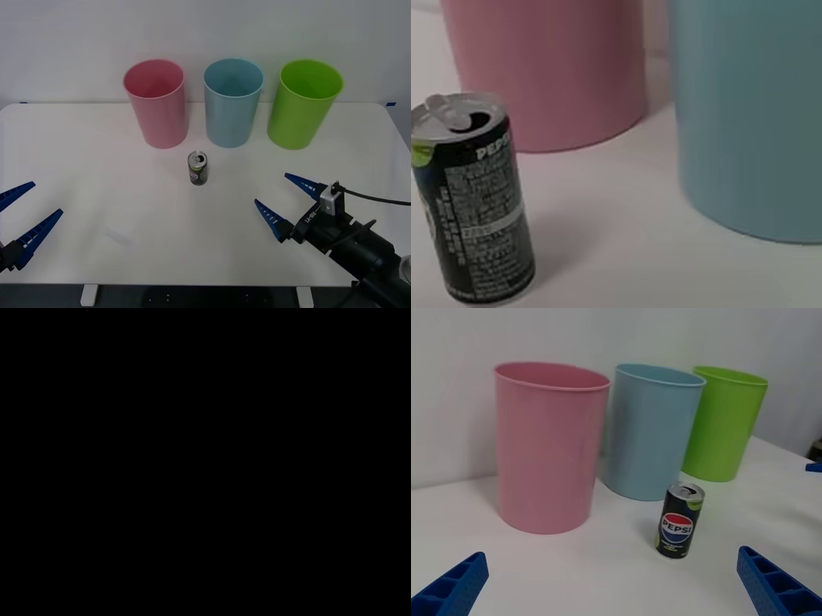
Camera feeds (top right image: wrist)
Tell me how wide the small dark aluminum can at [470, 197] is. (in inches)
2.0
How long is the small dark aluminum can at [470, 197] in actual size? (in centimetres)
11.3
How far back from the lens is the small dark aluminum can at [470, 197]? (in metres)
0.317
